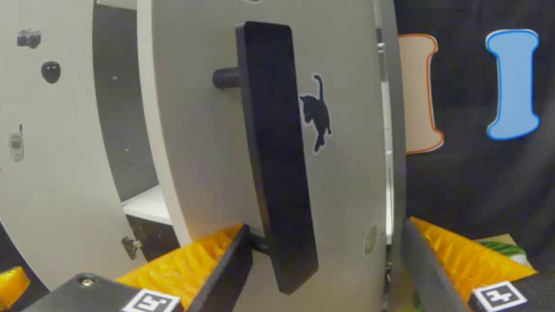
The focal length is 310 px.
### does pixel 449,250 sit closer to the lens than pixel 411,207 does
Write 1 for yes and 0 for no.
1

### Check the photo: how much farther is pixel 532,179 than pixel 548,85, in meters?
0.085 m.

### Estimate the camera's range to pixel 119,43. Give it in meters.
0.528 m.

